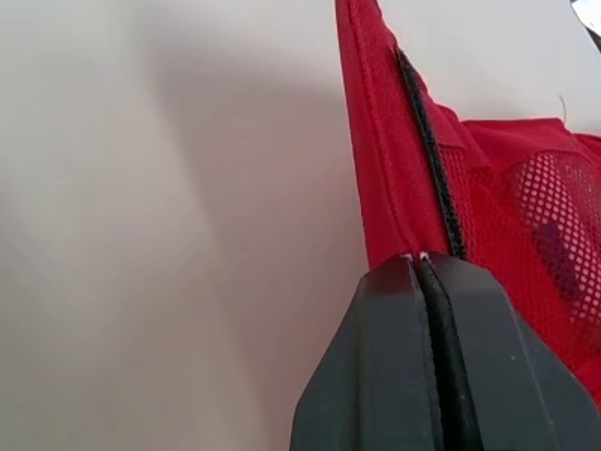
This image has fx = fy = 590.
distant one of the spot at x=149, y=119, the spot at x=33, y=134	spot at x=149, y=119
the spot at x=562, y=143 distance to camera (inches)	10.1
the spot at x=11, y=90 camera distance (inches)	5.4
